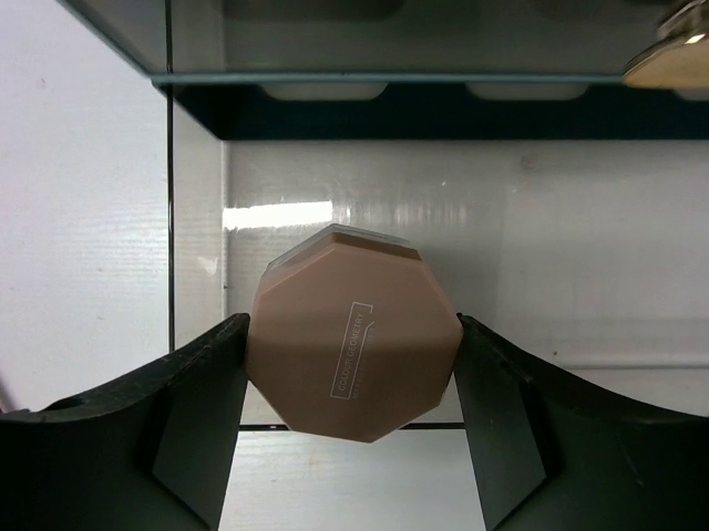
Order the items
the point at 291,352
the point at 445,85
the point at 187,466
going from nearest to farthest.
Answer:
the point at 187,466 → the point at 291,352 → the point at 445,85

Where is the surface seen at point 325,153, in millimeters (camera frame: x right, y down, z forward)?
(-13, -58, 229)

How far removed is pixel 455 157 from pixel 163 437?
195 mm

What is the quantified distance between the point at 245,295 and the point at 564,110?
194 mm

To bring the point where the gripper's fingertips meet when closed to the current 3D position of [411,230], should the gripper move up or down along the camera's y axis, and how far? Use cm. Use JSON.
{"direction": "up", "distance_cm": 3.8}

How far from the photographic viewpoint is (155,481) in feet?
0.256

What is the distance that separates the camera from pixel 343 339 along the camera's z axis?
126 millimetres

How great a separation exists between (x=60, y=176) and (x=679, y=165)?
0.330 m

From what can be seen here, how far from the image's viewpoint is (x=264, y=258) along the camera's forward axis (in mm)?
229

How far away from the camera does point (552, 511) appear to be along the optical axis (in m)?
0.074

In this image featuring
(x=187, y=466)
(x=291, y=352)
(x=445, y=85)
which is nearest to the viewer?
(x=187, y=466)

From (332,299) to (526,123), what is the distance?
16.5 centimetres

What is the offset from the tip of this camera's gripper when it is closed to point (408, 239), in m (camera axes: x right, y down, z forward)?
(0.030, -0.034, 0.081)

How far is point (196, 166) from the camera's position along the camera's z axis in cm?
22.8

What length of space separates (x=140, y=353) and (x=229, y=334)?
132 millimetres

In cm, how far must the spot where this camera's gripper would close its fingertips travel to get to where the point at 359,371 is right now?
2.4

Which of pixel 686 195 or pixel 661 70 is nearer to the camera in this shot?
pixel 661 70

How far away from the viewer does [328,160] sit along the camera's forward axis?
229mm

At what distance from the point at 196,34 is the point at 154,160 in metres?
0.124

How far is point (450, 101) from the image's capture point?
8.92 inches

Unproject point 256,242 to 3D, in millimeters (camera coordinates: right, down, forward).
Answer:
(-49, -11, 229)

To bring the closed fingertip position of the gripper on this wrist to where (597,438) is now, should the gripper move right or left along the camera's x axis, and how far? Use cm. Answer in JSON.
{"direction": "right", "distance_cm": 3.4}

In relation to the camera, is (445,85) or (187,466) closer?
(187,466)

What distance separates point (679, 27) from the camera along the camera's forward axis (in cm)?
10.3

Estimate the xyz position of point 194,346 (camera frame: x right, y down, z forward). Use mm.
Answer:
(-40, 21, 111)

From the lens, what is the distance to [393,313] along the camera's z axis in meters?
0.125

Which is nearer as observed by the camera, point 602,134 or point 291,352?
point 291,352
